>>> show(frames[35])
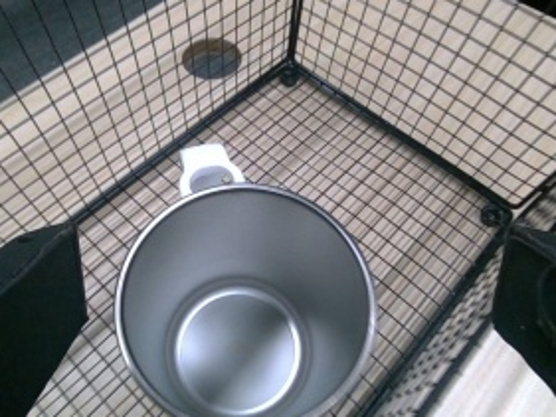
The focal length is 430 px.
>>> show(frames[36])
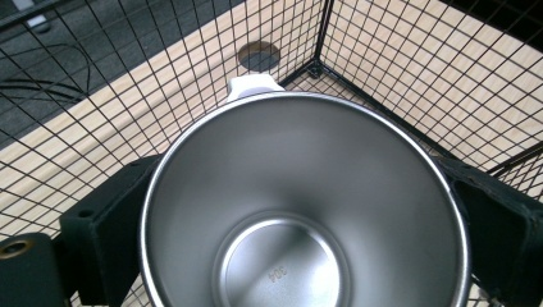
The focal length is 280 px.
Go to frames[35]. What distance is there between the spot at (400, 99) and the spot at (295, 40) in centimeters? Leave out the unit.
9.4
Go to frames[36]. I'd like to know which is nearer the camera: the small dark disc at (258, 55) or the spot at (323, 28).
spot at (323, 28)
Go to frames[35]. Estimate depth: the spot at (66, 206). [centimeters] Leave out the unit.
27.2
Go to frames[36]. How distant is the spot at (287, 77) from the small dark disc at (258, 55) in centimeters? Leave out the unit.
5.3
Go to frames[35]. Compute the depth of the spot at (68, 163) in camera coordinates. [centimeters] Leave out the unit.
29.1
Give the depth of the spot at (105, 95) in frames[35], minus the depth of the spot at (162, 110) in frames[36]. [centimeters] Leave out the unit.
4.7
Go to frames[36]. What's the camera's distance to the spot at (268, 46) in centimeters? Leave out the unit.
32.1
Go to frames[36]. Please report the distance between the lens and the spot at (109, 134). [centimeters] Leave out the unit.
26.6
